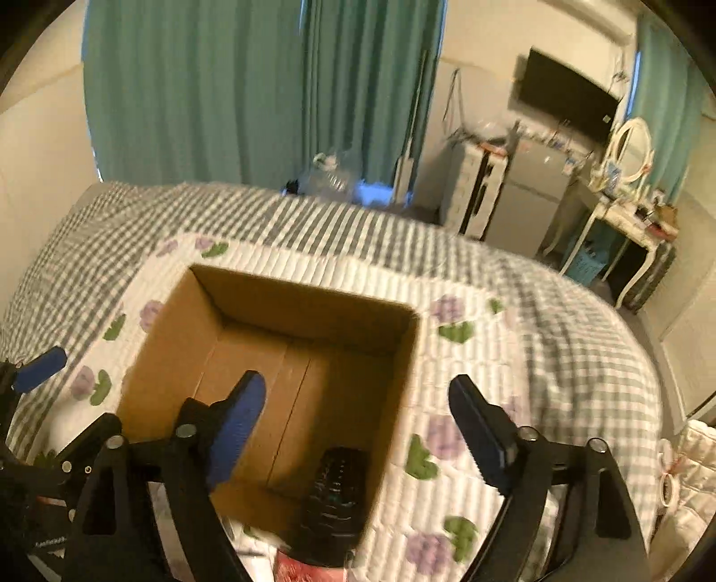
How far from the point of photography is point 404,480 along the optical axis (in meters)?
0.224

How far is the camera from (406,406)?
0.567 feet

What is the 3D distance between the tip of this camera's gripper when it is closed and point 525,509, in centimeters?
9.7

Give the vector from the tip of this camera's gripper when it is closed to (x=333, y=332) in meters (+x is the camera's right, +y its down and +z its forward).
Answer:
(-0.025, -0.005, 0.144)

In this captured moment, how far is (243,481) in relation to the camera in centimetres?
22.0

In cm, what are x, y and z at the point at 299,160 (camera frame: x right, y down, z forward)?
(-46.6, -111.5, 195.4)

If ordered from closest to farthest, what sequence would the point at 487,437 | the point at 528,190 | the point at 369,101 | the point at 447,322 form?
the point at 487,437 < the point at 447,322 < the point at 528,190 < the point at 369,101

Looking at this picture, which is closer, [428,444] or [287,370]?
[428,444]

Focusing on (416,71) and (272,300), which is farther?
(416,71)

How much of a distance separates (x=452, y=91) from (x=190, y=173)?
1648mm

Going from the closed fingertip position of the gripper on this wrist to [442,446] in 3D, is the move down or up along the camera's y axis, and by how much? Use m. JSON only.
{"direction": "down", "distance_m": 0.107}

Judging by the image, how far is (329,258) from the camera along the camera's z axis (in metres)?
0.381

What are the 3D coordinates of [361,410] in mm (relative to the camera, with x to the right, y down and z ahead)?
(3, 113, 270)

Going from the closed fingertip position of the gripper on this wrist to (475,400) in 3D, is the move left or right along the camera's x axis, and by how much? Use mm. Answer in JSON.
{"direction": "right", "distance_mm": 40}

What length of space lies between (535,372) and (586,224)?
1.662 metres

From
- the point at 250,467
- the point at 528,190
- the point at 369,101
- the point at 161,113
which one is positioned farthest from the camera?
the point at 369,101

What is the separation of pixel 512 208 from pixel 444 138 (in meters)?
0.687

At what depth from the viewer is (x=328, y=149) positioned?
6.342 feet

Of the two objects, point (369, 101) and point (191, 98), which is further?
point (369, 101)

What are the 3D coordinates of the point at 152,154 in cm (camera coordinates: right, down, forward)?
(-83.3, -59.4, 76.6)

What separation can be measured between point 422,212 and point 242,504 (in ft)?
6.804

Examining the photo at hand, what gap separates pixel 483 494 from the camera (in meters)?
0.192

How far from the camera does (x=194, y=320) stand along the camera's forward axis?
0.839 feet

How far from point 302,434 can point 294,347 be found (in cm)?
9.8

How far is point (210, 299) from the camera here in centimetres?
27.6

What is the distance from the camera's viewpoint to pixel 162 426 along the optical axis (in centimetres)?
20.9

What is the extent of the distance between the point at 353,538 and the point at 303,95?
226.3cm
